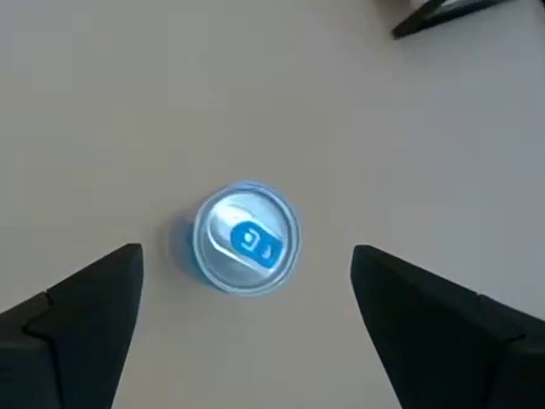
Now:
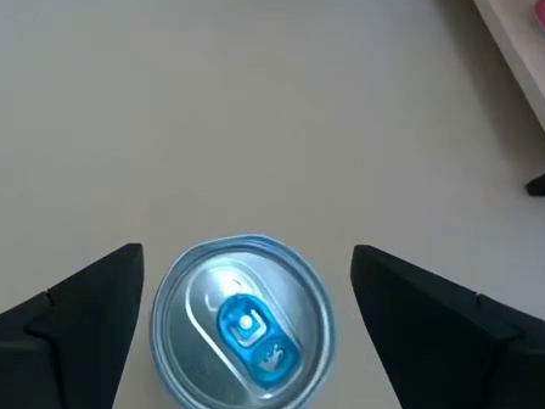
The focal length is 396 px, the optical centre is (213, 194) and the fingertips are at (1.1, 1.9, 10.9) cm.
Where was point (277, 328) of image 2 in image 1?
[266, 234]
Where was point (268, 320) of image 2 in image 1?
[260, 232]
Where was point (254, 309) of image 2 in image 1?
[251, 228]
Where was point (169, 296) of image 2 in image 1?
[199, 230]
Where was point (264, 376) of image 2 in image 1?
[265, 261]
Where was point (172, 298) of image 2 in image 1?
[200, 232]
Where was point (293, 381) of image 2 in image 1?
[284, 260]
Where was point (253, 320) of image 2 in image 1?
[251, 234]
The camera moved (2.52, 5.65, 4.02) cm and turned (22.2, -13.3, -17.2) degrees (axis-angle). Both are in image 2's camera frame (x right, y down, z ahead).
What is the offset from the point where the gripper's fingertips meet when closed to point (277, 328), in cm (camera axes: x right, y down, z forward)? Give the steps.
In image 1: (266, 234)
Lens distortion: small
With the camera's turn undone = (266, 234) rotated by (-22.2, 13.3, 17.2) degrees = (335, 444)
Disparity in y = 444 - 328 = 116 px
Pixels from centre = 444 - 194 = 250 px
Depth = (focal length · move down - pixels from centre · move ahead) / disparity = (396 · 5.65 - 250 · 4.02) / 116 = (2237.4 - 1005) / 116 = 1232.4 / 116 = 10.6 cm
Right of the camera = (x - centre x) · depth / focal length = (277 - 213) · 10.6 / 396 = 1.7 cm
Down from the camera = (y - centre y) · depth / focal length = (328 - 194) · 10.6 / 396 = 3.6 cm
From the fingertips = (right, down, depth) - fingertips = (1.7, 3.6, 10.6) - (1.1, 1.9, 10.9) = (0.6, 1.7, -0.3) cm
Is that point where the fingertips would close? maybe
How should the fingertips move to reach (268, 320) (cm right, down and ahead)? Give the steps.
In image 1: (260, 232)
Lens distortion: small
With the camera's turn undone = (260, 232) rotated by (-22.2, 13.3, 17.2) degrees = (328, 439)
Disparity in y = 439 - 320 = 119 px
Pixels from centre = 439 - 194 = 245 px
Depth = (focal length · move down - pixels from centre · move ahead) / disparity = (396 · 5.65 - 245 · 4.02) / 119 = (2237.4 - 984.9) / 119 = 1252.5 / 119 = 10.5 cm
Right of the camera = (x - centre x) · depth / focal length = (268 - 213) · 10.5 / 396 = 1.5 cm
Down from the camera = (y - centre y) · depth / focal length = (320 - 194) · 10.5 / 396 = 3.3 cm
From the fingertips = (right, down, depth) - fingertips = (1.5, 3.3, 10.5) - (1.1, 1.9, 10.9) = (0.4, 1.4, -0.4) cm
Is that point where the fingertips would close? maybe
